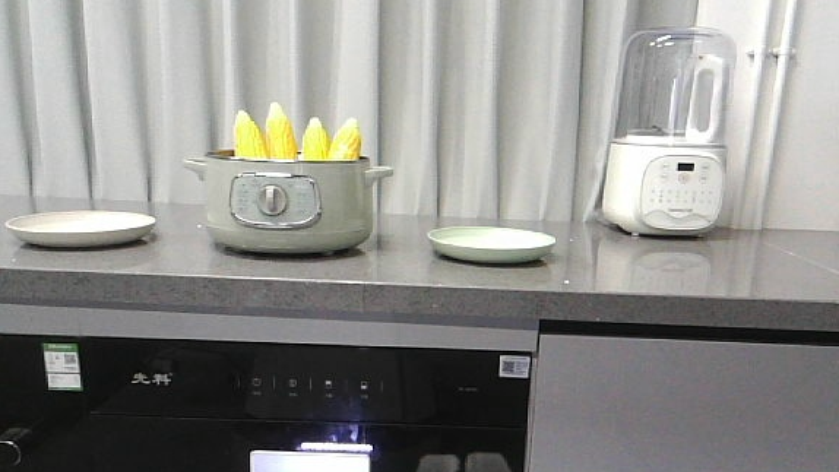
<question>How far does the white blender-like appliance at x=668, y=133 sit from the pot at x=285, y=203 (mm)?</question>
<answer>Approximately 753 mm.</answer>
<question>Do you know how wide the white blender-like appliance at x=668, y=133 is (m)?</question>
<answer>Approximately 0.218 m.</answer>
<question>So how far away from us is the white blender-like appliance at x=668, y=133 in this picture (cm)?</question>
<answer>Approximately 135.7 cm.</answer>
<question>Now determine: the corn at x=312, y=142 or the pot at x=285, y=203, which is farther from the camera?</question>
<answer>The corn.</answer>
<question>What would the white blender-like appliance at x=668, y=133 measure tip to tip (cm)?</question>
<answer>Approximately 36.8 cm.</answer>
